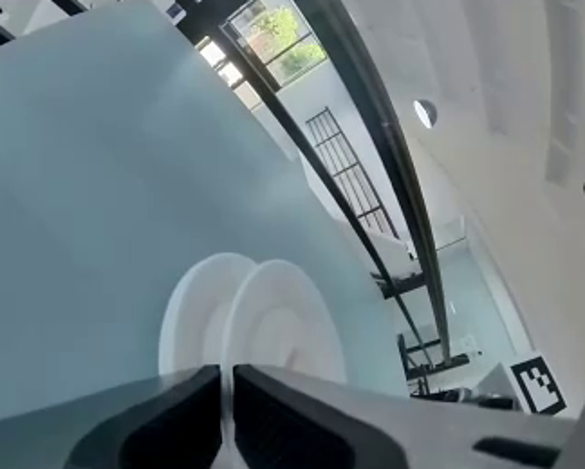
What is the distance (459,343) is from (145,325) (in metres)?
6.348

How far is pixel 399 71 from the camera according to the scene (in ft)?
18.231

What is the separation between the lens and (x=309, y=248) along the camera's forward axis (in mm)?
421

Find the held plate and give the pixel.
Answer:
(293, 327)

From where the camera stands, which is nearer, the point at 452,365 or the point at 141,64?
the point at 141,64

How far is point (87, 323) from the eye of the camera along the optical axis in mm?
88

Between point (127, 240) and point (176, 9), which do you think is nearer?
point (127, 240)

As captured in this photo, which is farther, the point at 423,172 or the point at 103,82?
the point at 423,172

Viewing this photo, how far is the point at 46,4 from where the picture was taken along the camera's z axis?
175.8cm

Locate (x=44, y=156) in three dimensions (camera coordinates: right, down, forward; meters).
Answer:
(-0.115, -0.039, 0.093)

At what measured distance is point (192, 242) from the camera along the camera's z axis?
17.5 centimetres

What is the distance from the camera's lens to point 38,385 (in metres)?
0.061

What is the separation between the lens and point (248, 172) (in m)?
0.322

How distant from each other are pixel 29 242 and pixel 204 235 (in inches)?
4.80

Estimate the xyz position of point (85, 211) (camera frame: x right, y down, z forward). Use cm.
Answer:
(-9.8, -1.1, 10.7)

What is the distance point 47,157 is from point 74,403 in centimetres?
11.4

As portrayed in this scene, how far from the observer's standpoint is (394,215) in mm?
5242

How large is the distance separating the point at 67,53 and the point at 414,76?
22.095 feet
